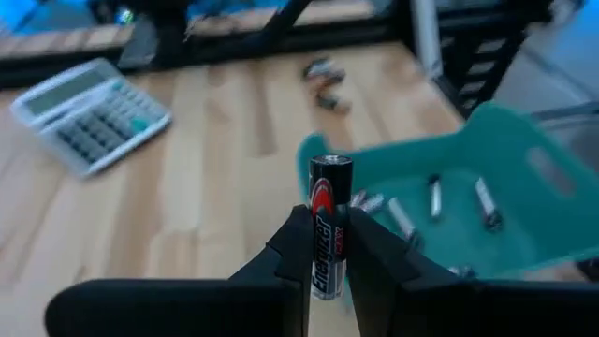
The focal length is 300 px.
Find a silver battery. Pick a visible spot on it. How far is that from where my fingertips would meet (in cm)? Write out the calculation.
Where the fingertips would meet: pixel (330, 224), depth ≈ 11.0 cm
Silver battery: pixel (408, 229), depth ≈ 26.8 cm
Forward = object depth − fingertip depth = 26.8 − 11.0 = 15.8 cm
Right of the fingertips ≈ 8.4 cm
Down from the fingertips ≈ 3.2 cm
Straight-line distance = √(forward² + right² + down²) = √(15.8² + 8.4² + 3.2²) = 18.2 cm
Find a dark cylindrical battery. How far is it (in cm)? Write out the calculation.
Location: (331, 167)
Opposite edges: (325, 299), (331, 155)
Size in the image = √((331 − 325)² + (299 − 155)²) = 144 px
Physical size ≈ 4.8 cm
Depth = focal length × physical size / size in the image = 300 × 4.8 / 144 = 10.0 cm
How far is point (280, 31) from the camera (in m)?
0.48
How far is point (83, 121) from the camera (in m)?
0.37
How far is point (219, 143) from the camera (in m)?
0.37
